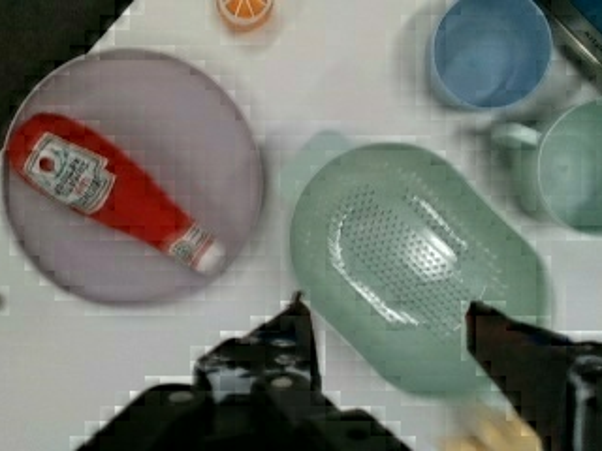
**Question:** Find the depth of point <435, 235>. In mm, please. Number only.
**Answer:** 559

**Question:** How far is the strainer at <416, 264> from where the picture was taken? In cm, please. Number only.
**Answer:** 55.8

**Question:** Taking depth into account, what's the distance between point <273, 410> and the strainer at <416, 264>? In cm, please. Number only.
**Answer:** 47.1

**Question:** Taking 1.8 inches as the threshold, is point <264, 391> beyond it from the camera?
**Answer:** yes

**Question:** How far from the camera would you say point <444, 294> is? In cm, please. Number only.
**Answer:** 55.9

